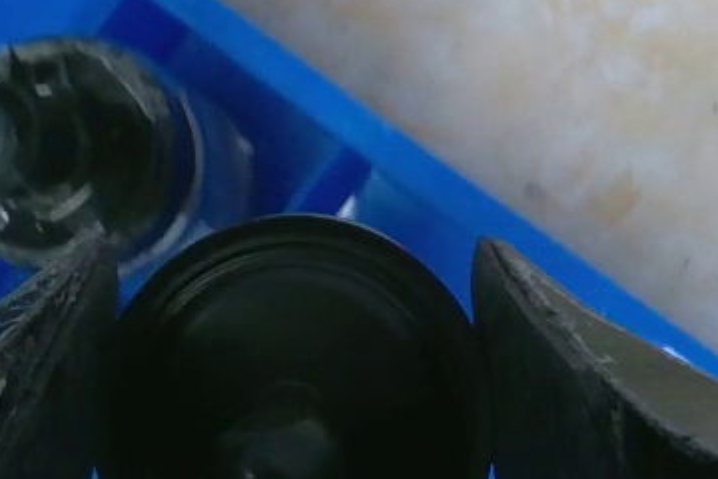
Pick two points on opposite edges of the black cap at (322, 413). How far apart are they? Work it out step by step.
Actual size ≈ 5.7 cm
Edges: (106, 413), (487, 413)
Apparent size = 487 - 106 = 381 px
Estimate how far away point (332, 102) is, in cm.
22.4
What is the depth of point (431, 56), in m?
0.311
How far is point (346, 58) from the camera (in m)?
0.314
